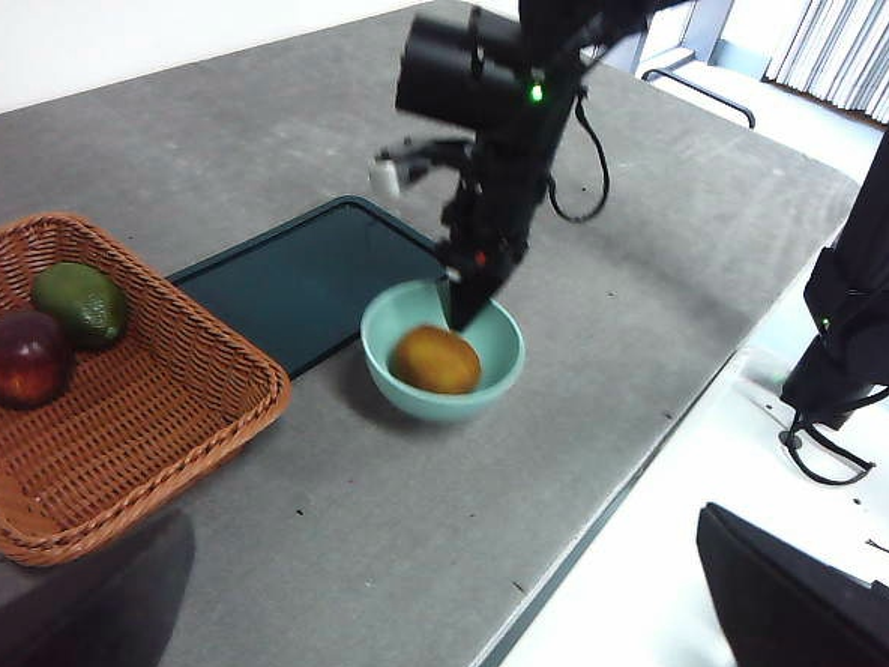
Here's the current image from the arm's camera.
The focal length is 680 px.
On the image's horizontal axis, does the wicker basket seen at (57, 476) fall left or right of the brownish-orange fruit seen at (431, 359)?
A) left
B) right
A)
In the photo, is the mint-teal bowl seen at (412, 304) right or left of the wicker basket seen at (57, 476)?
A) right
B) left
A)
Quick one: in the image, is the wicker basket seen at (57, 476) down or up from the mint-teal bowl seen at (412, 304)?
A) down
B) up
A)
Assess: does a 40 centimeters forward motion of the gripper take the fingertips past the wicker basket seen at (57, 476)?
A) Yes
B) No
A)
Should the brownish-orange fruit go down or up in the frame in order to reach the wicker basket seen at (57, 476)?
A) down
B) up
A)
